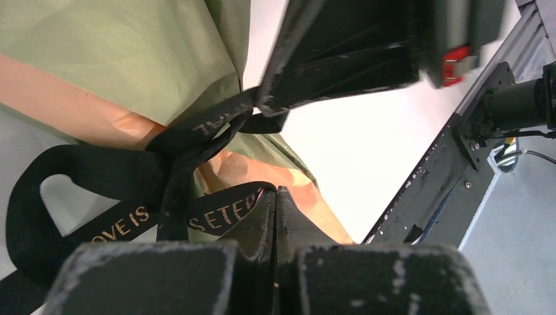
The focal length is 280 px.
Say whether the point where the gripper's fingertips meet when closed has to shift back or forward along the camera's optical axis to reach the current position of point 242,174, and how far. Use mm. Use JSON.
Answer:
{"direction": "forward", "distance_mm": 27}

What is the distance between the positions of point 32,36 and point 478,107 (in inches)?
18.85

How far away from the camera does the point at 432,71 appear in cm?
11.3

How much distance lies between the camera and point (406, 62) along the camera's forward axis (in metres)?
0.12

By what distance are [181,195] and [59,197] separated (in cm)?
8.3

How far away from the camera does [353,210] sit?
0.28 meters

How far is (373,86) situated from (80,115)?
136 millimetres

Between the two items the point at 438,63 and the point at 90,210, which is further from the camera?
the point at 90,210

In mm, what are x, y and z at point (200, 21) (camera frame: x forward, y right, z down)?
(154, -43, -75)

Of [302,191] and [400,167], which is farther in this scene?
[400,167]

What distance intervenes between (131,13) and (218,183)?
97 millimetres

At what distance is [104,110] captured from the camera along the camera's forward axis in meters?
0.13

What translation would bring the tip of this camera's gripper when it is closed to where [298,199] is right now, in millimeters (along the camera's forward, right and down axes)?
(43, 15, 10)

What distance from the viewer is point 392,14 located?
111mm

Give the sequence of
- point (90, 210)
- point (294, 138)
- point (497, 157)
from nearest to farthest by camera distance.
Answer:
point (90, 210) < point (294, 138) < point (497, 157)

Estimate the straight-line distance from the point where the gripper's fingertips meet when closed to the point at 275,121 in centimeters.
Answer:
4.4

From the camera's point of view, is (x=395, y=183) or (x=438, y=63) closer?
(x=438, y=63)

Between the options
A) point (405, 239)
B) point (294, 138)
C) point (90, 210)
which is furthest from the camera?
point (405, 239)

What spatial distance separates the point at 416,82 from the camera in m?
0.13

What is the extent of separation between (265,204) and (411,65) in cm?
8.7

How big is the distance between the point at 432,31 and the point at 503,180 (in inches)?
17.71

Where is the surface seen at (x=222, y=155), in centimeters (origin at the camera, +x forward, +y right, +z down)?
(17.7, -3.6, -0.2)

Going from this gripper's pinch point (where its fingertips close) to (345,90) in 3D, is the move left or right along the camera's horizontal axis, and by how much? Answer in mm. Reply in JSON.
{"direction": "right", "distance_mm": 35}

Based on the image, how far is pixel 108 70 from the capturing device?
4.73 inches

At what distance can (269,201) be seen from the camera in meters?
0.12

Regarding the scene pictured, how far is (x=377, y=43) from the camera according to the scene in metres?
0.12

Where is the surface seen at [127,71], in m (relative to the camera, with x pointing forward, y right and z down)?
(0.126, -0.068, -0.039)
